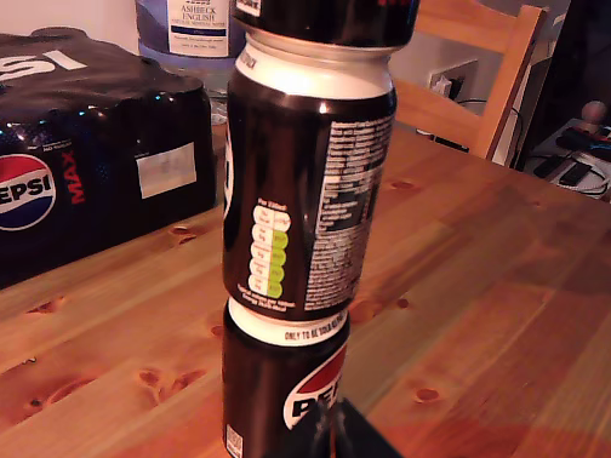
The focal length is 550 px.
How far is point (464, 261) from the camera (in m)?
0.522
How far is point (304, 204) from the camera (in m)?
0.203
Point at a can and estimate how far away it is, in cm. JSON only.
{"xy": [281, 366], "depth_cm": 25.6}
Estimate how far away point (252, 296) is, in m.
0.233
